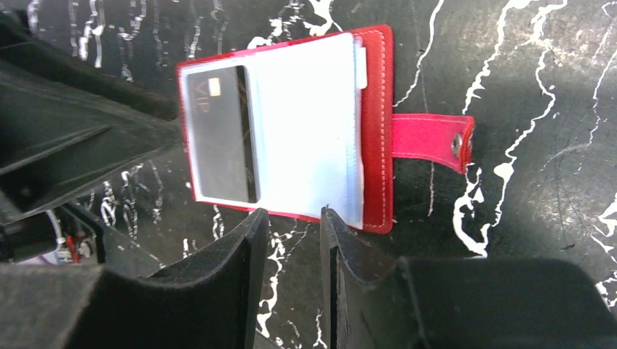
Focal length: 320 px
greater camera distance (point (132, 261), point (331, 291)) - point (132, 261)
greater camera distance (point (571, 113), point (260, 105)) - point (260, 105)
greater camera distance (point (455, 106), point (143, 209)) - point (143, 209)
